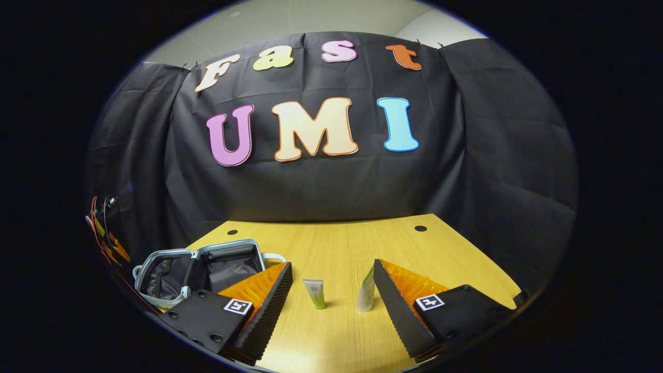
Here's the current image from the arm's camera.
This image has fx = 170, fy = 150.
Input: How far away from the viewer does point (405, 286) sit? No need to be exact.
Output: 9cm
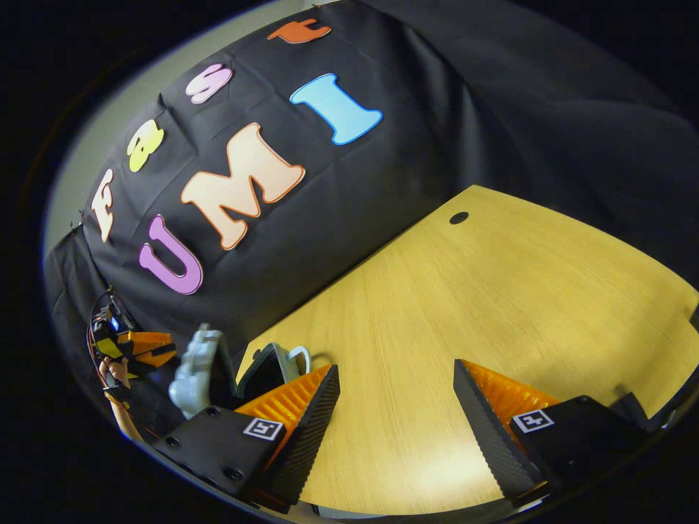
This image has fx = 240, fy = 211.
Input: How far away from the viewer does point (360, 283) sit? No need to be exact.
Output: 66cm
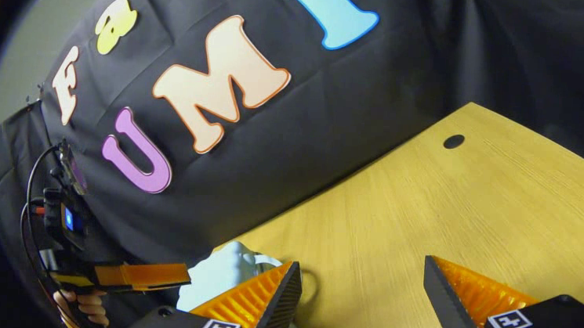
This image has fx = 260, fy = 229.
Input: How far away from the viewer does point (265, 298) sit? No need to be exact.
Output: 11cm
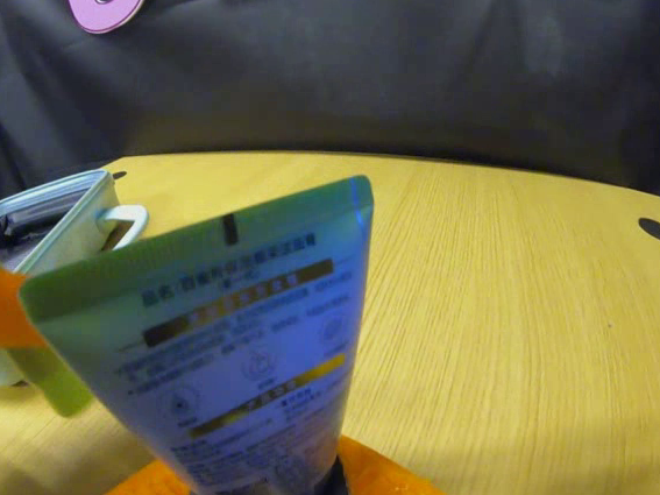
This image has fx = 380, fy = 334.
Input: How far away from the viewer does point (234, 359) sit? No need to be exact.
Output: 6cm
